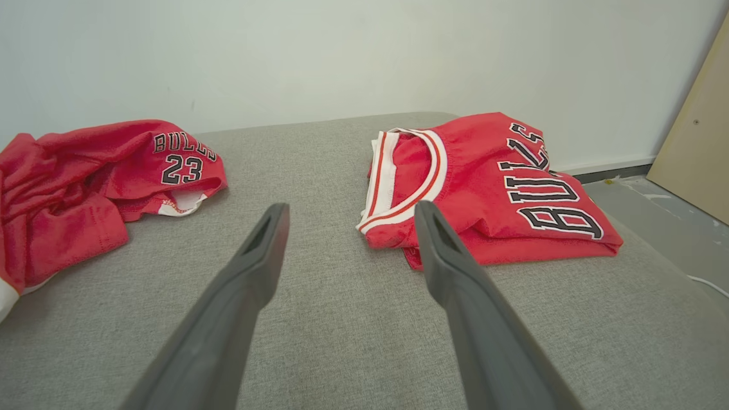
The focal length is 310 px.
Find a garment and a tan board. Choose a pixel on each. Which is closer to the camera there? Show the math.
Garment: pixel (467, 164), depth ~ 28.6 cm
Tan board: pixel (712, 168), depth ~ 76.1 cm
Depths: 28.6 < 76.1
Answer: garment
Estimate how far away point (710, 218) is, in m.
0.763
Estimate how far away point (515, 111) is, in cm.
75.5
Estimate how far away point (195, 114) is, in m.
0.611
